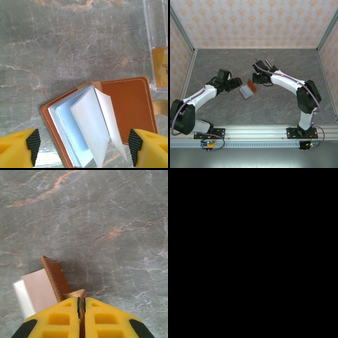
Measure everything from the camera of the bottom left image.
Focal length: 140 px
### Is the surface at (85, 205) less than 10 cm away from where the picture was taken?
Nope

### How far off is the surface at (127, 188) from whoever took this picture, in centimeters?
About 17.4 cm from the camera.

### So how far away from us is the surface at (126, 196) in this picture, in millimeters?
About 175 mm from the camera.

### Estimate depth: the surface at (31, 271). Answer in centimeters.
Roughly 21.7 cm.

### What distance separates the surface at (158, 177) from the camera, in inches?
Maybe 6.4 in.

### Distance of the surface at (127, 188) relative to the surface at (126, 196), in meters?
About 0.010 m.

